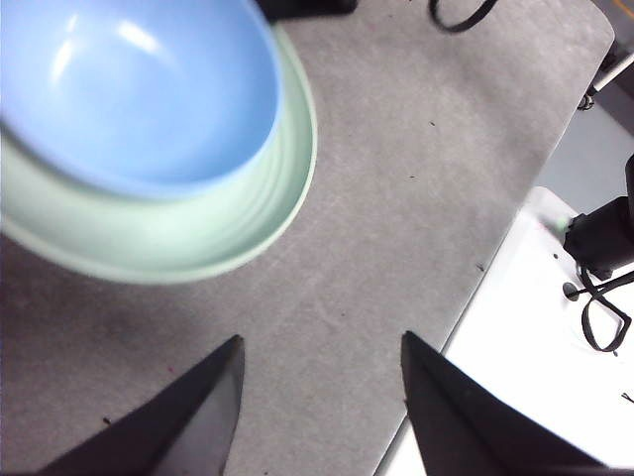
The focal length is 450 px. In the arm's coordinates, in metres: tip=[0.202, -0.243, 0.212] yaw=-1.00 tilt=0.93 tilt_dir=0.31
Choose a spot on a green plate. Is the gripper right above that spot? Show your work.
Green plate: at (97, 233)
Spot straight below the gripper: (227, 434)
Gap right in the image ≈ -0.088 m
Gap up in the image ≈ 0.089 m
Image right, in the arm's axes = (cos(yaw), sin(yaw)) = (cos(-1.00), sin(-1.00)) = (0.540, -0.841)
Image up, in the arm's axes = (-sin(yaw), cos(yaw)) = (0.841, 0.540)
Move = gap right * image right + gap up * image up = -0.088 * (0.540, -0.841) + 0.089 * (0.841, 0.540) = (0.027, 0.122) m
Target = tip + move = (0.202, -0.243) + (0.027, 0.122) = (0.229, -0.121) m
Distance to move = sqrt(0.027^2 + 0.122^2) = 0.125 m
Lined up (within 0.02 m)? 0.125 >= 0.02, so no
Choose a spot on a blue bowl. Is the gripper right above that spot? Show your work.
Blue bowl: at (144, 98)
Spot straight below the gripper: (227, 434)
Gap right in the image ≈ -0.079 m
Gap up in the image ≈ 0.165 m
Image right, in the arm's axes = (cos(yaw), sin(yaw)) = (cos(-1.00), sin(-1.00)) = (0.540, -0.841)
Image up, in the arm's axes = (-sin(yaw), cos(yaw)) = (0.841, 0.540)
Move = gap right * image right + gap up * image up = -0.079 * (0.540, -0.841) + 0.165 * (0.841, 0.540) = (0.096, 0.156) m
Target = tip + move = (0.202, -0.243) + (0.096, 0.156) = (0.298, -0.087) m
Distance to move = sqrt(0.096^2 + 0.156^2) = 0.183 m
Lined up (within 0.02 m)? 0.183 >= 0.02, so no
